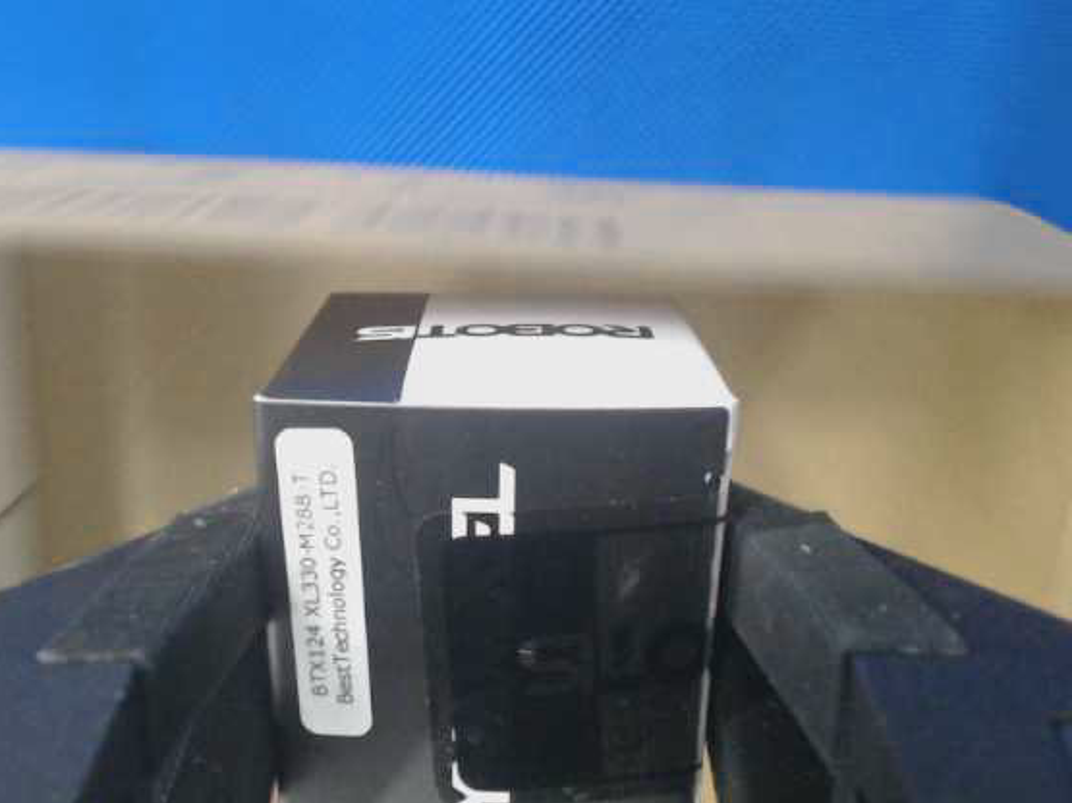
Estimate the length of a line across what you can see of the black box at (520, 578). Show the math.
Actual size ≈ 4.4 cm
Edges: (275, 578), (715, 578)
Size in the image = 715 − 275 = 440 px
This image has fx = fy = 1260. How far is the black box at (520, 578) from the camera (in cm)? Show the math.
Depth = focal length × actual size ÷ size in the image = 1260 × 4.4 ÷ 440 = 12.6 cm
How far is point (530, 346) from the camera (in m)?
0.14
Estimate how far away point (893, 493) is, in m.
0.22
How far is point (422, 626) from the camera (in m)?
0.13
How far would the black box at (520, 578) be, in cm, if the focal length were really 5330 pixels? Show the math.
Depth = focal length × actual size ÷ size in the image = 5330 × 4.4 ÷ 440 = 53.3 cm
